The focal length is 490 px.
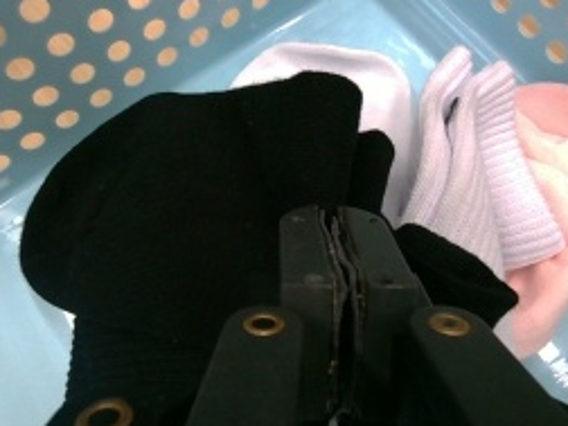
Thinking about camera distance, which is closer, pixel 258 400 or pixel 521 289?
pixel 258 400

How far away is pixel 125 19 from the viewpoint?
16.6 cm

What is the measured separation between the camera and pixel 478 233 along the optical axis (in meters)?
0.128

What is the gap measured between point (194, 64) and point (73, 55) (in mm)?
52

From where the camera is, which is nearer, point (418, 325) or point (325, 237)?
point (418, 325)

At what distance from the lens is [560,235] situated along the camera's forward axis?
0.158 metres

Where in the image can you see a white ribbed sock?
[487,161]

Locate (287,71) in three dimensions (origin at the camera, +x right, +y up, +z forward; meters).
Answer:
(0.001, 0.058, 0.201)

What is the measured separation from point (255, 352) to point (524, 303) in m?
0.125

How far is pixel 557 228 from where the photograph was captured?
0.158 m

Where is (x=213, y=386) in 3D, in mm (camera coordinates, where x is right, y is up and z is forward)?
(-9, -21, 60)

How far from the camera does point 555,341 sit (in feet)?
0.564

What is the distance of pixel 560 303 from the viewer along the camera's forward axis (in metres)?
0.157

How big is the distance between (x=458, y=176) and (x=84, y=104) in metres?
0.137

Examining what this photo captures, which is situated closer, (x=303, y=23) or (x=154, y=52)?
(x=154, y=52)

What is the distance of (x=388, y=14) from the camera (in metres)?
0.218

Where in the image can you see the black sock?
(172, 217)

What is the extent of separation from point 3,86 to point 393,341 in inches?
5.81

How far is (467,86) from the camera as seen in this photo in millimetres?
146
